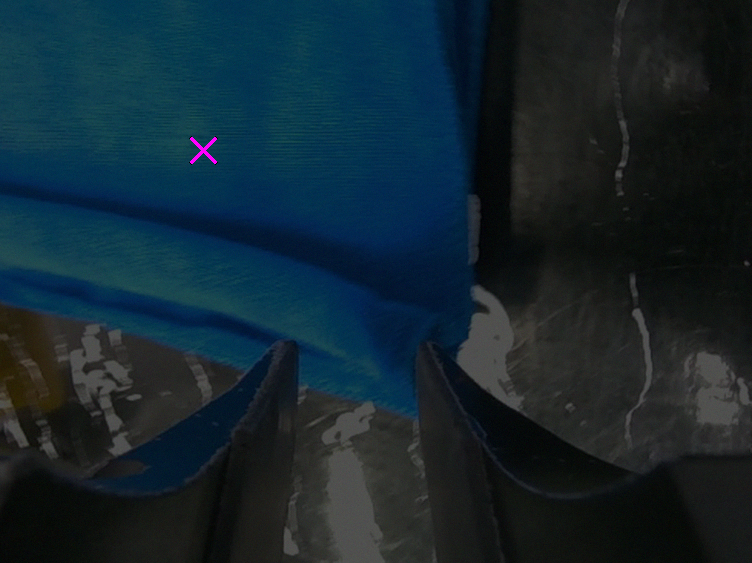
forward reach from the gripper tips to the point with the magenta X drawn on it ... 3.4 inches
